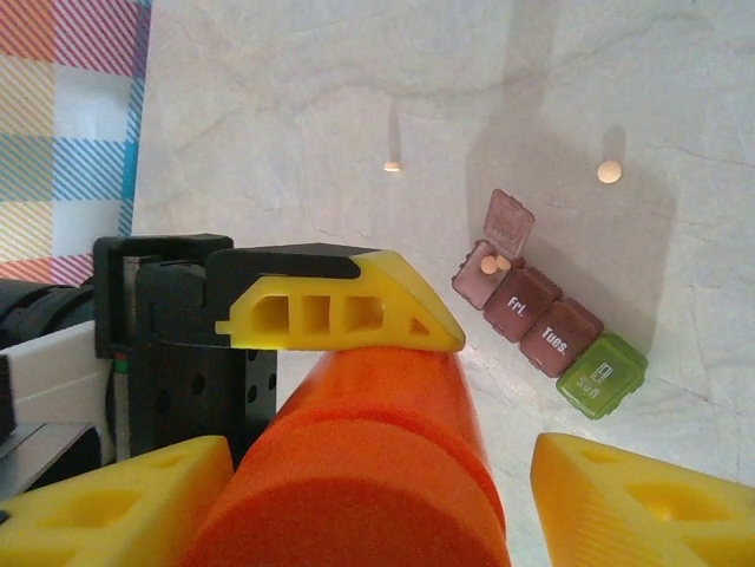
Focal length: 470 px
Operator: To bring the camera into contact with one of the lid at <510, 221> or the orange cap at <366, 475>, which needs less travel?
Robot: The orange cap.
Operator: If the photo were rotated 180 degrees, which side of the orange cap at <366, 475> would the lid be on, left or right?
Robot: Left.
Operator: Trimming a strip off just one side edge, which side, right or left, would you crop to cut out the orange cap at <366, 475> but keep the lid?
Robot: Left.
